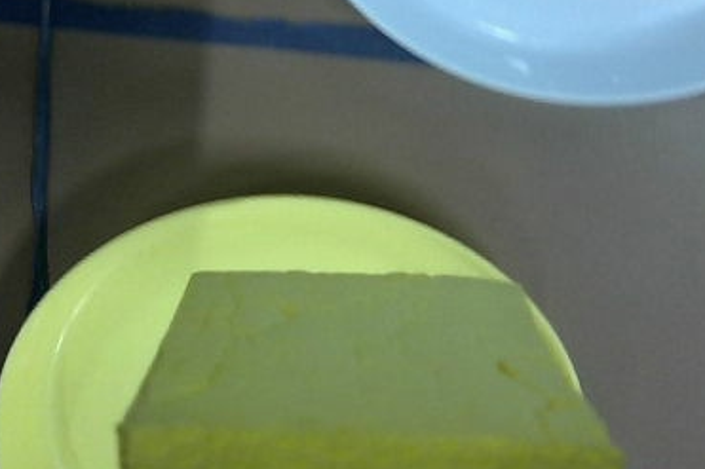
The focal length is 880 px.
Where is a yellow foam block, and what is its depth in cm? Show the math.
Pixel: (341, 420)
Edge pixels: (126, 420), (599, 420)
Apparent size = 599 − 126 = 473 px
True size ≈ 6.1 cm
Depth = focal length × true size ÷ apparent size = 880 × 6.1 ÷ 473 = 11.3 cm
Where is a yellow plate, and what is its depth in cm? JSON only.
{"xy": [82, 350], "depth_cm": 28.6}
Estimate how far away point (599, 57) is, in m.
0.25
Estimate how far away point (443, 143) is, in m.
0.27
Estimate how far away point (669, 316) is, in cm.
29.1
